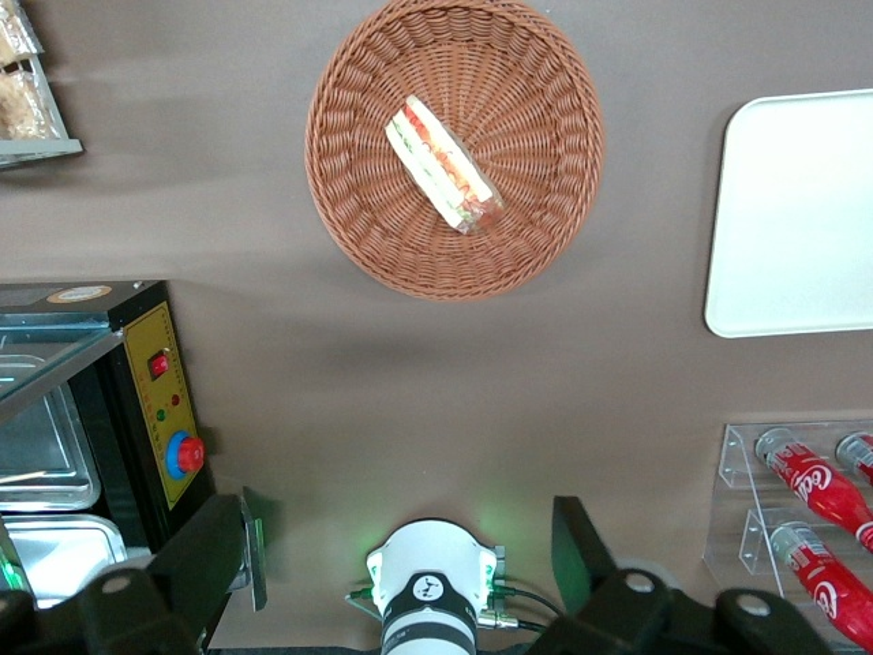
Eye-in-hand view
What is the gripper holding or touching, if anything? The gripper is not holding anything.
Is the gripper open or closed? The gripper is open, with its two jaws spread apart.
Estimate the vertical offset, in the gripper's frame, from the end-effector axis to the spot seen at <444, 164>. Answer in centimeters. Answer in JSON. Positive means down. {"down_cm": -15.2}
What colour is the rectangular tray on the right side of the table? The rectangular tray is white.
